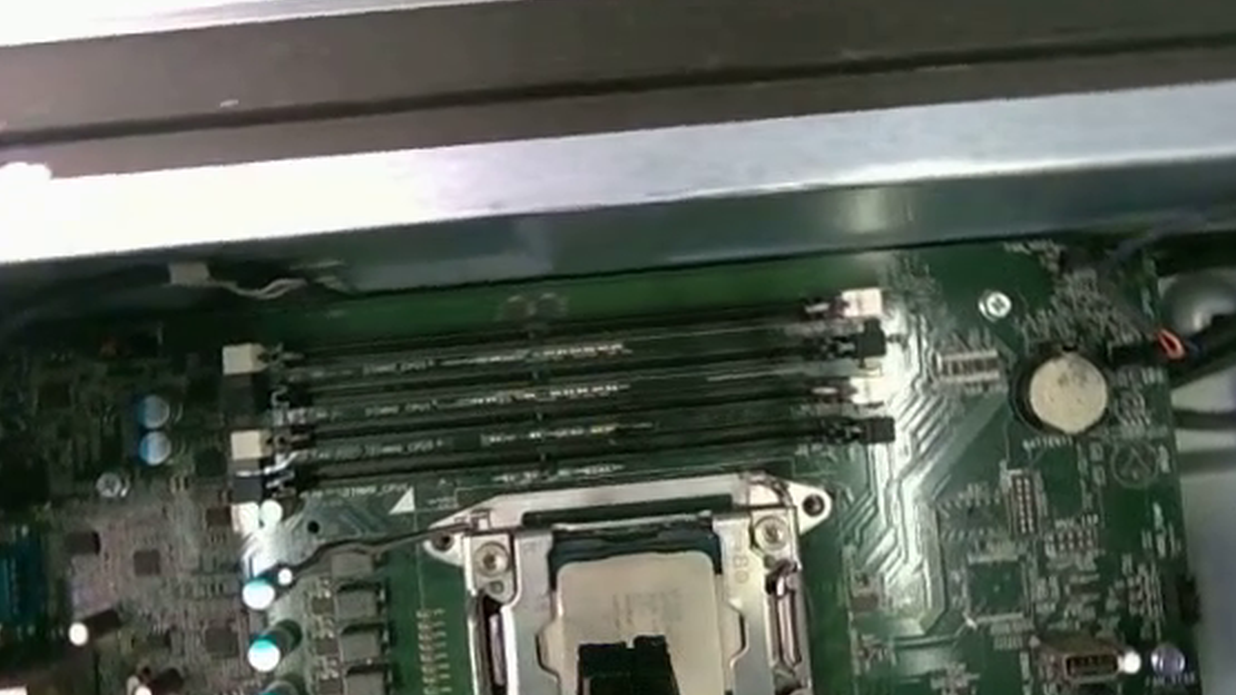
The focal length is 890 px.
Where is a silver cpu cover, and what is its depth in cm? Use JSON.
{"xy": [691, 562], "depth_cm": 21.5}
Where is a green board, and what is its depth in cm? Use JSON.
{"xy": [987, 537], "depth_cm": 22.5}
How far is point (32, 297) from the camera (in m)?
0.17
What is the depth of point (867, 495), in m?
0.23
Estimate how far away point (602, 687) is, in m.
0.14
